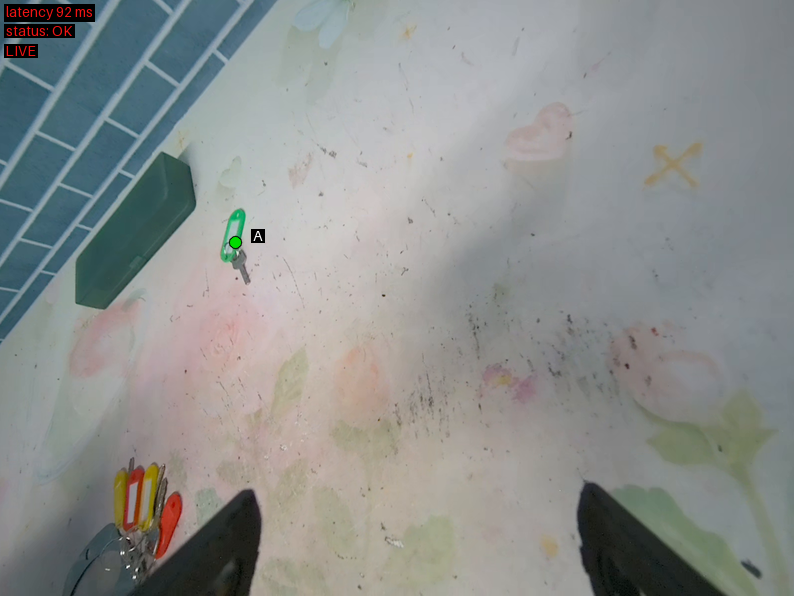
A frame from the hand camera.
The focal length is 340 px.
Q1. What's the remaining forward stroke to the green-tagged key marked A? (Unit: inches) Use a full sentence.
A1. The forward distance from the fingertips along the gripper's pointing direction to the green-tagged key marked A is 9.6 inches.

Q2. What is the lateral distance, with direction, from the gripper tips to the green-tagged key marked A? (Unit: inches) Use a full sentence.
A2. The left/right gap between the gripper fingers and the green-tagged key marked A measures 6.4 inches to the left.

